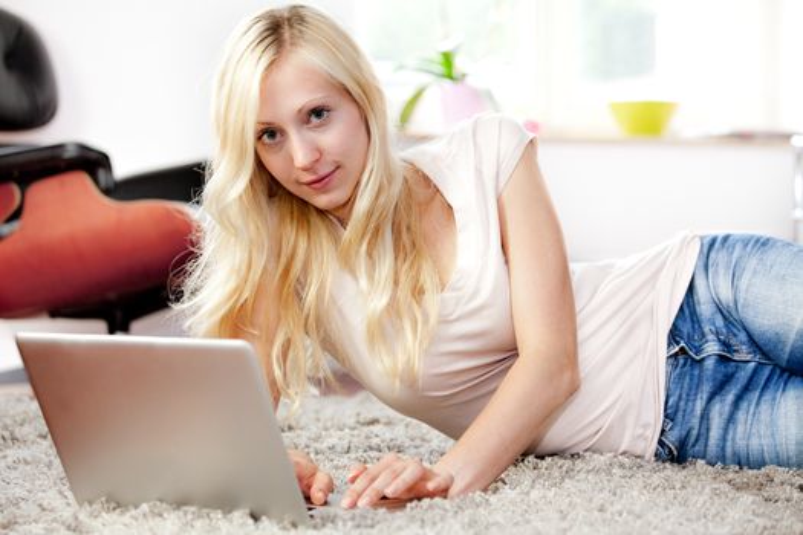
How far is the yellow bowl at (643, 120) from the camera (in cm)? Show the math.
Edges: (609, 106), (677, 106)
Actual size: about 19.7 cm
Size in pixels = 677 - 609 = 68 px
Focal length: about 1200 px
Depth = focal length * actual size / size in pixels = 1200 * 19.7 / 68 = 347.6 cm
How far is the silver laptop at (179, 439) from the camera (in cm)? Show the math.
Edges: (17, 335), (305, 518)
Actual size: about 35.5 cm
Size in pixels = sqrt((305 - 17)^2 + (518 - 335)^2) = 341 px
Depth = focal length * actual size / size in pixels = 1200 * 35.5 / 341 = 124.9 cm
